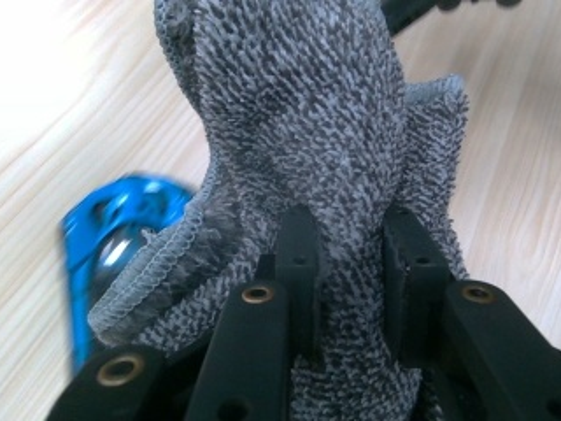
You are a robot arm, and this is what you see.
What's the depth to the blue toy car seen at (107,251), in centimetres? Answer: 19.1 centimetres
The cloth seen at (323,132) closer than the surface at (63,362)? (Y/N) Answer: Y
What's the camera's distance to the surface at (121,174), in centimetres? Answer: 23.3 centimetres
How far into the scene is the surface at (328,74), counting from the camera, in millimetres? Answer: 78 millimetres
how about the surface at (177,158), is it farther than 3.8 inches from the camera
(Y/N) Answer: Y
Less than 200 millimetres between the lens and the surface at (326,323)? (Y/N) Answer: Y
